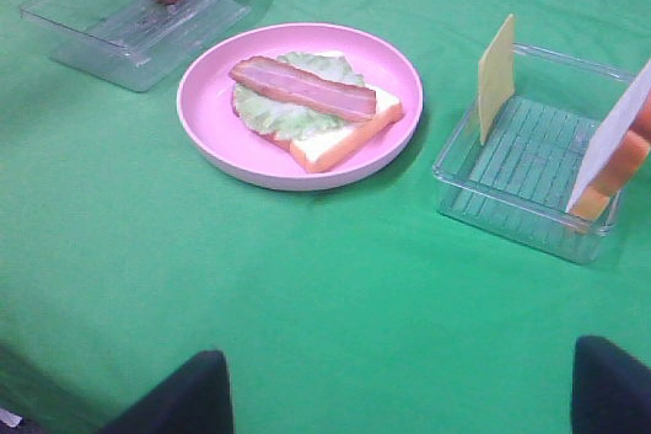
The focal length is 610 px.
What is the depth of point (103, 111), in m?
0.54
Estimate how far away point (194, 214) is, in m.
0.47
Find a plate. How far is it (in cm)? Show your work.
Position in the image: (219, 134)
Edge pixels: (177, 106), (421, 106)
Span in pixels = 421 - 177 = 244 px
True span ≈ 20.0 cm
Distance = focal length · true span / span in pixels = 610 · 20.0 / 244 = 50.0 cm
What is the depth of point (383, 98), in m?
0.53
